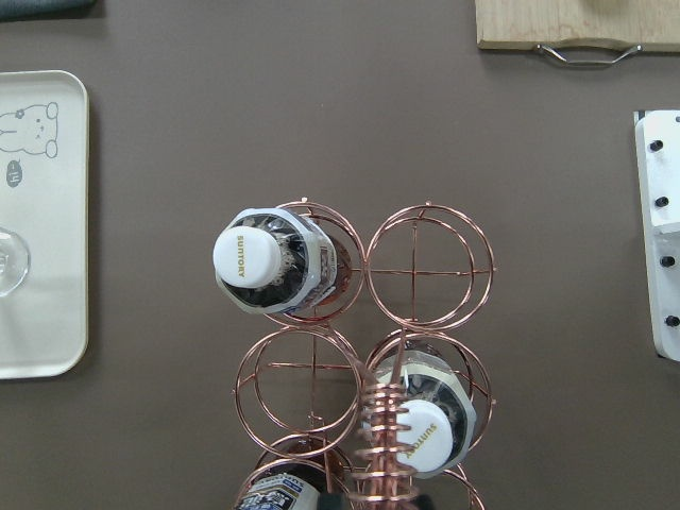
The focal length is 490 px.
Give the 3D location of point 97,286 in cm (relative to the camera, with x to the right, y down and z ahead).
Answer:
(-24.2, 2.8, 49.3)

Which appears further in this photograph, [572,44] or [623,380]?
[572,44]

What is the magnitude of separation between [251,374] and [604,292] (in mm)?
368

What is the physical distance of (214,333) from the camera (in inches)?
19.34

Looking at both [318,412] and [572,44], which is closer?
[318,412]

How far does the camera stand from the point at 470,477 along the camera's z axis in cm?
48.2

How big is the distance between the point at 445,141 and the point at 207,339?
0.319 metres

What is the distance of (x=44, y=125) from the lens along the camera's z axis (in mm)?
509

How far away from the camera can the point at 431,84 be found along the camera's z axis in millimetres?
530

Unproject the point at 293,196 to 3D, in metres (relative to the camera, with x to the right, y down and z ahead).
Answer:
(-0.048, -0.064, 0.511)

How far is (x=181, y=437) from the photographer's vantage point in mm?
477

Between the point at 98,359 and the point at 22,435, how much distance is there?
0.323 ft

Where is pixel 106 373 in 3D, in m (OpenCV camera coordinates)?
(-0.228, 0.113, 0.483)

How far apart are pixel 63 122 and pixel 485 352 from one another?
492 mm

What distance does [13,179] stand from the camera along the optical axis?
50.2 centimetres

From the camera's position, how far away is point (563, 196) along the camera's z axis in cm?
51.9

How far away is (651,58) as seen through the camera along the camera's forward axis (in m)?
0.541

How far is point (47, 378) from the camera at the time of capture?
0.480 m

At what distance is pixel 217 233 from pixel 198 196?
0.044 metres
